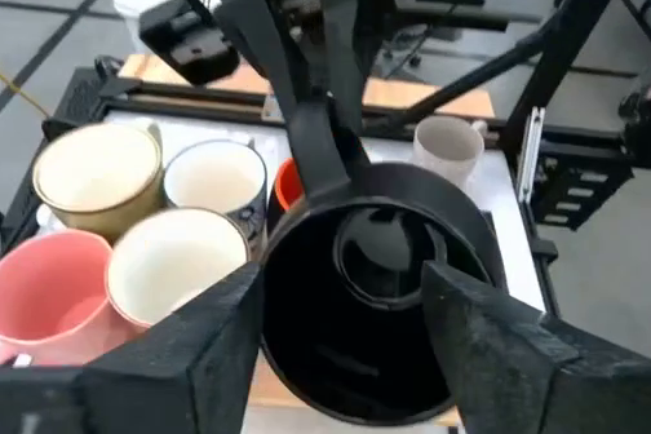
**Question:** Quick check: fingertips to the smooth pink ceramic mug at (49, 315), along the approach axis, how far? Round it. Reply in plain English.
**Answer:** In the pointing direction, the distance still to close between the jaws and the smooth pink ceramic mug at (49, 315) is 19 centimeters.

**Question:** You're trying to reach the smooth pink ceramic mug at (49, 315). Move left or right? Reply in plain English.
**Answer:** Compared with the jaws, the smooth pink ceramic mug at (49, 315) is off to the left.

